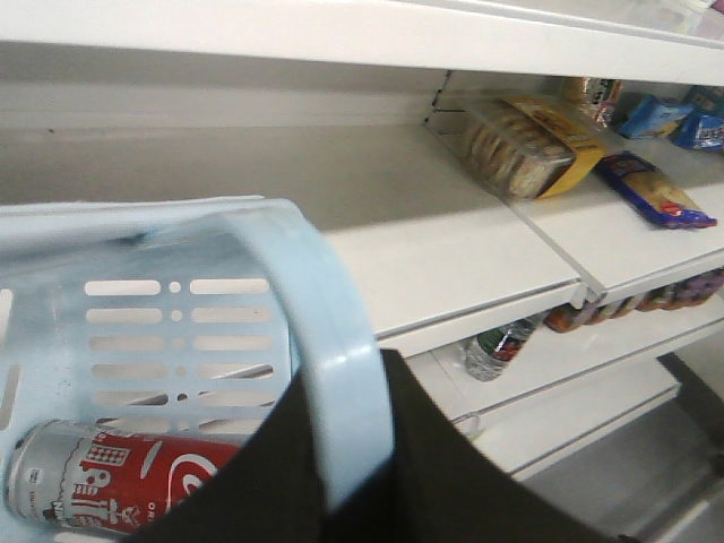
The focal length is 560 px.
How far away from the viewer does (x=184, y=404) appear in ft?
1.034

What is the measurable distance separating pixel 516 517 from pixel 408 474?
0.015 m

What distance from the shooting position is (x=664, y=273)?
2.538ft

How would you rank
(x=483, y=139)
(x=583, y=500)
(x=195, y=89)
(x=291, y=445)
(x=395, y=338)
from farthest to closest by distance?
(x=583, y=500) > (x=483, y=139) > (x=195, y=89) > (x=395, y=338) > (x=291, y=445)

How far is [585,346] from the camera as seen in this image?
3.483 feet

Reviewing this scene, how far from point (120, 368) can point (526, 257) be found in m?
0.509

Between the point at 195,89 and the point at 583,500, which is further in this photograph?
the point at 583,500

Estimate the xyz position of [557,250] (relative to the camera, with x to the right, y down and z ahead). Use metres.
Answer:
(0.266, 0.006, 0.725)

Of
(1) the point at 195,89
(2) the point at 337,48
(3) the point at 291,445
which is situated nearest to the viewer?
(3) the point at 291,445

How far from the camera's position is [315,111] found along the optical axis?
750mm

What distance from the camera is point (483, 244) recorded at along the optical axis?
0.672 meters

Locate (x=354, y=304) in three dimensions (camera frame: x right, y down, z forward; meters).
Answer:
(0.001, 0.010, 0.098)

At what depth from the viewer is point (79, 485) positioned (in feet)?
0.869

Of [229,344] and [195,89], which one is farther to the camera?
[195,89]

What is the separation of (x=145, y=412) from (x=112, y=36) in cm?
20.7

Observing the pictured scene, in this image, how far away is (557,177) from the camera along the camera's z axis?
759mm

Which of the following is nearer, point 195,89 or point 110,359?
point 110,359

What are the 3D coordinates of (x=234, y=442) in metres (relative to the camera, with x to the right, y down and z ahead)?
(-0.058, 0.099, 0.283)

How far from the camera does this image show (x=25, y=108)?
0.564 metres

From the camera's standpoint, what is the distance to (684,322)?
1.230 m

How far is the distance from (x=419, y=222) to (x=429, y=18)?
40.2 centimetres

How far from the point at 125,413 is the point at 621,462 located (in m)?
1.335

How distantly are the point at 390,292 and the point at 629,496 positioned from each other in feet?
3.523
